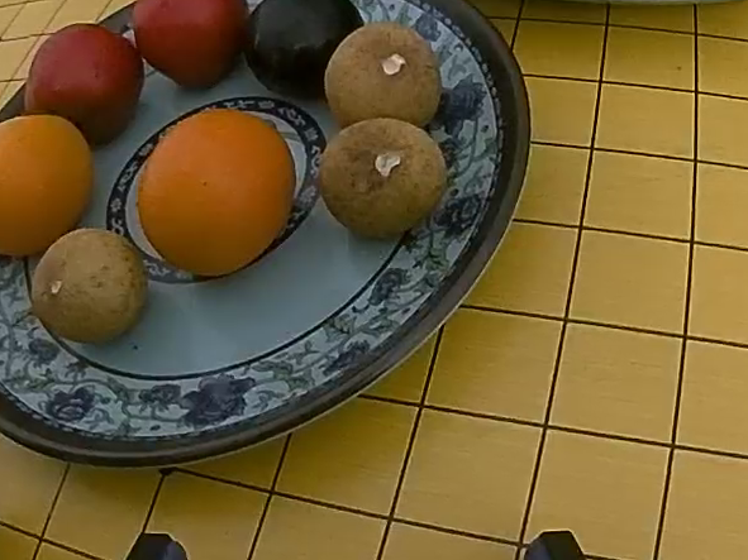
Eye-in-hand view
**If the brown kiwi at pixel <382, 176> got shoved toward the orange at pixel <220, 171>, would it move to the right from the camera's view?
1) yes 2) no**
2

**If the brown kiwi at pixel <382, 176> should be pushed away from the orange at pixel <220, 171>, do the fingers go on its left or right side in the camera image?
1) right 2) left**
2

